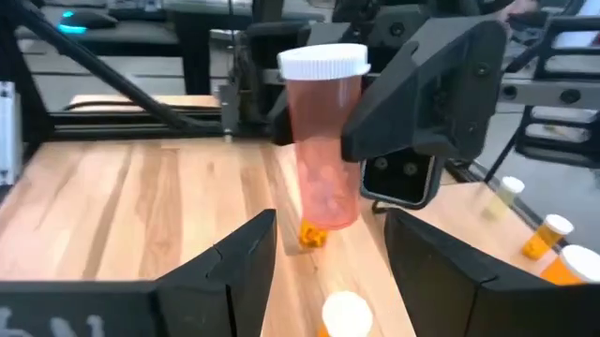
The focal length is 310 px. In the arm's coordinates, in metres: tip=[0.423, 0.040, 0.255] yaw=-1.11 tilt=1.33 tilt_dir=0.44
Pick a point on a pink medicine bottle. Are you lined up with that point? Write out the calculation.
Pink medicine bottle: pixel (326, 140)
Going straight down, the gripper lands at: (333, 221)
Offset right in the image ~ -0.006 m
Offset up in the image ~ 0.005 m
Image right, in the arm's axes = (cos(yaw), sin(yaw)) = (cos(-1.11), sin(-1.11)) = (0.445, -0.896)
Image up, in the arm's axes = (-sin(yaw), cos(yaw)) = (0.896, 0.445)
Move = offset right * image right + offset up * image up = -0.006 * (0.445, -0.896) + 0.005 * (0.896, 0.445) = (0.002, 0.008) m
Target = tip + move = (0.423, 0.040) + (0.002, 0.008) = (0.425, 0.048) m
Length of the move = sqrt(0.002**2 + 0.008**2) = 0.008 m
Lined up (within 0.02 m)? 0.008 < 0.02, so yes
